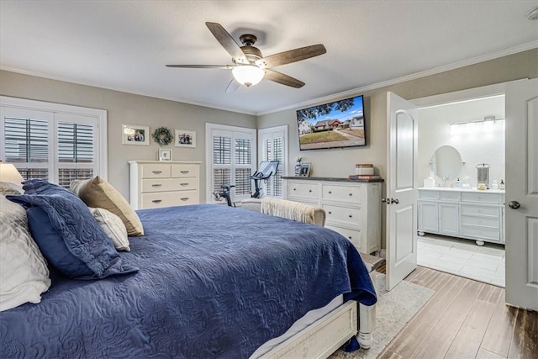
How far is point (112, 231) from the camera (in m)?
1.284
